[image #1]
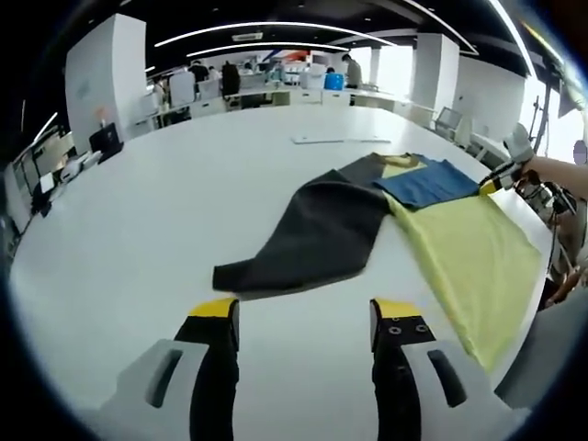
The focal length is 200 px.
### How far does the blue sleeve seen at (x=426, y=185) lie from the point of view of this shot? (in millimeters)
Estimated at 315 mm.

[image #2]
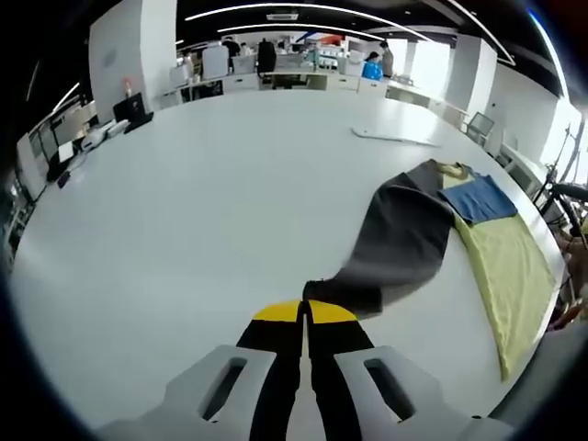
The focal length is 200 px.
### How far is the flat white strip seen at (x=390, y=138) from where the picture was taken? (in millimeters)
It's 427 mm away.

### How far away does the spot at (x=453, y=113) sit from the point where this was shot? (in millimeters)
I'd say 2222 mm.

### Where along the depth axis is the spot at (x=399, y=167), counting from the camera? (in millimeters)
Maybe 329 mm.

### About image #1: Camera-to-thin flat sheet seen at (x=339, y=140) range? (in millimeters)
I'd estimate 479 mm.

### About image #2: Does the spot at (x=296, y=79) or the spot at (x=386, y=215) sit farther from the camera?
Looks like the spot at (x=296, y=79).

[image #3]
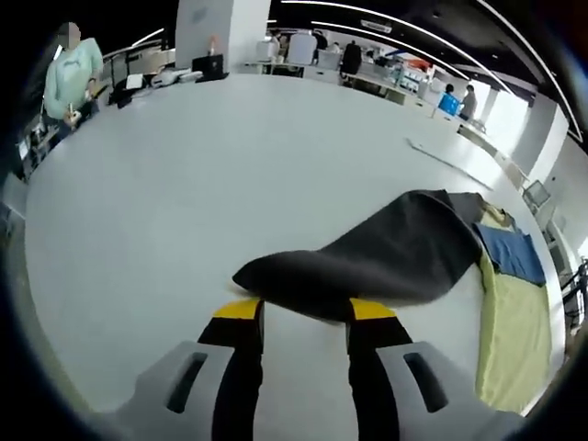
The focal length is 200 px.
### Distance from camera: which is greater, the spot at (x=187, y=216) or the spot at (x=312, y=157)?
The spot at (x=312, y=157).

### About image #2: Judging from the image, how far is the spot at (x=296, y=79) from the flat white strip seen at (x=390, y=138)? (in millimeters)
They're about 3088 mm apart.

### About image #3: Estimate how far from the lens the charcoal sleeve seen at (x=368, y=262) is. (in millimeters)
It's 152 mm away.

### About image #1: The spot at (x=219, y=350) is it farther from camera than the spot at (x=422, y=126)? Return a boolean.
false

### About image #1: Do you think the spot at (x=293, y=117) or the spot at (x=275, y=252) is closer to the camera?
I'd say the spot at (x=275, y=252).

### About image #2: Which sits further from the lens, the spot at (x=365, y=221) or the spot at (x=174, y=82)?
The spot at (x=174, y=82) sits farther back.

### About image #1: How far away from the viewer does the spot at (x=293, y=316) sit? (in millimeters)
152 mm or so.

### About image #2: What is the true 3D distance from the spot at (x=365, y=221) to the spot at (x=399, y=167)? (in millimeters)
roughly 179 mm

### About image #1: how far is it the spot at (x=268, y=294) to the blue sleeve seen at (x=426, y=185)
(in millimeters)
It comes to 334 mm.

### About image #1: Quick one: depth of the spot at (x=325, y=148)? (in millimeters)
Roughly 429 mm.

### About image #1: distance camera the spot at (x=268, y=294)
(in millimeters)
It's about 167 mm away.

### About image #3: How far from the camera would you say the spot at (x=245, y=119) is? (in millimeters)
334 mm, roughly.

